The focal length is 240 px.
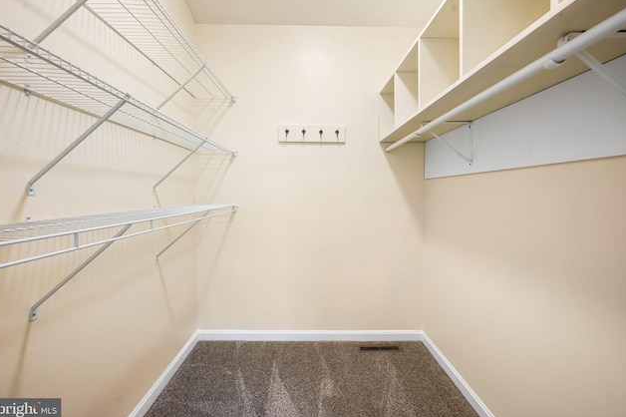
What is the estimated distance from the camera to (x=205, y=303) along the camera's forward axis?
6.07ft

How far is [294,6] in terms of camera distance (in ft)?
5.40

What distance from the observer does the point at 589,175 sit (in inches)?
31.3

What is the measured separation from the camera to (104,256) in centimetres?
98

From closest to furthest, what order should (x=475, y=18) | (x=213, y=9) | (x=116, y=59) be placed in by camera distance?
(x=475, y=18), (x=116, y=59), (x=213, y=9)

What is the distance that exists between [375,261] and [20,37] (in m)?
1.90

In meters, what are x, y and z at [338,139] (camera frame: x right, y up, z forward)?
(0.19, 0.52, 1.83)

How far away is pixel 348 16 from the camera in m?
1.72

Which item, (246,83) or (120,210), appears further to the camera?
(246,83)

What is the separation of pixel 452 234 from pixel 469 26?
3.63ft

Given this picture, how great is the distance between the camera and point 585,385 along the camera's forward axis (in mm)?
794

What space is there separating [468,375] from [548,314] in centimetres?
70

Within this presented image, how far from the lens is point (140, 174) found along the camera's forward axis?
118 cm

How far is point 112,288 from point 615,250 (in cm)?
180

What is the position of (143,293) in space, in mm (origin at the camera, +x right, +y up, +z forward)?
(-867, -434, 1222)

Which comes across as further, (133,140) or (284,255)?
(284,255)

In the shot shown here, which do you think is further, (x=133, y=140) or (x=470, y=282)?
(x=470, y=282)

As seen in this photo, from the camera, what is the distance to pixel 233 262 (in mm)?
1848

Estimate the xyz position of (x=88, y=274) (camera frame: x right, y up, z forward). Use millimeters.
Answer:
(-857, -252, 912)

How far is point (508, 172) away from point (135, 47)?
1.83 metres

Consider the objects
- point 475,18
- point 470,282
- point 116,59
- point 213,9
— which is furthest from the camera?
point 213,9

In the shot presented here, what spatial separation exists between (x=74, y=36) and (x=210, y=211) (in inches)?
45.1

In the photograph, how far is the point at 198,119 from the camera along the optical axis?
1822mm
